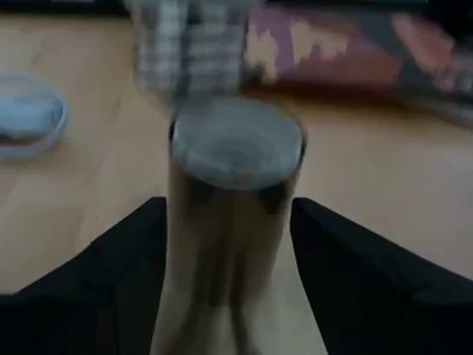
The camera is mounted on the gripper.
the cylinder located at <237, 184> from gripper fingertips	1.8 cm
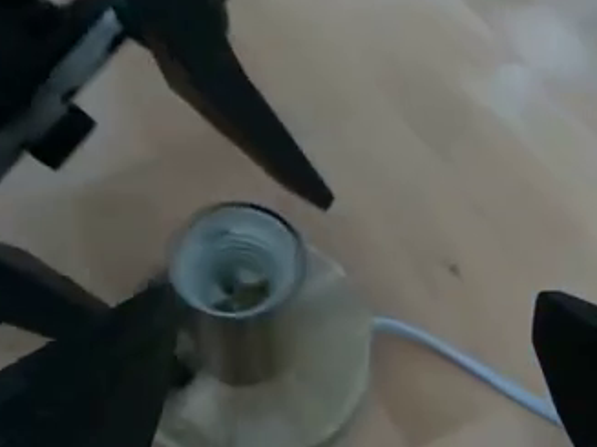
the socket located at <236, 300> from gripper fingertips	7.6 cm
